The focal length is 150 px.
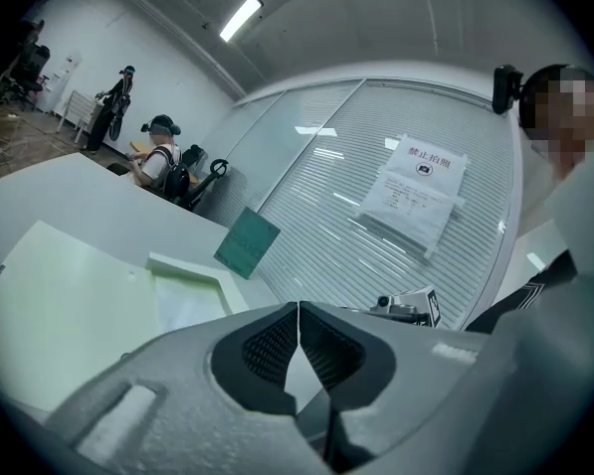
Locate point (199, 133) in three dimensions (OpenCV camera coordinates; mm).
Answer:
(-2378, -2469, 2797)

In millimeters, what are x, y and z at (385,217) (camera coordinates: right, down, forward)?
(346, -77, 531)

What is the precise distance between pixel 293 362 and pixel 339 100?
1.560m

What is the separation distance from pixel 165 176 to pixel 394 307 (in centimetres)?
149.0

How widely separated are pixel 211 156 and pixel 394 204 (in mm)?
2650

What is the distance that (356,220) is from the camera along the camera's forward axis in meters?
0.601

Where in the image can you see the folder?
(74, 295)

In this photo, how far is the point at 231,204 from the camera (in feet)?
3.772

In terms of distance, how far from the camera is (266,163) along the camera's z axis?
1076mm

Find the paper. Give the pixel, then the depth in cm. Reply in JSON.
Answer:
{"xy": [187, 301], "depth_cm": 30.8}

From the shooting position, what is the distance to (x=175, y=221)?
600 millimetres

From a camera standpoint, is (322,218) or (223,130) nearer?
(322,218)

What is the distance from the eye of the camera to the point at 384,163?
1.938ft

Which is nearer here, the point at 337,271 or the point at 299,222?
the point at 337,271

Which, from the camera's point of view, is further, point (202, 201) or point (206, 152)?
point (206, 152)

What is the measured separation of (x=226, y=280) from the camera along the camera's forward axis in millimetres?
412

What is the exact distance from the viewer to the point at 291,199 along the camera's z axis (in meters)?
0.822

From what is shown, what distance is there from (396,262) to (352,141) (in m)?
0.681

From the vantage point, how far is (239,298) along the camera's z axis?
38.1 centimetres
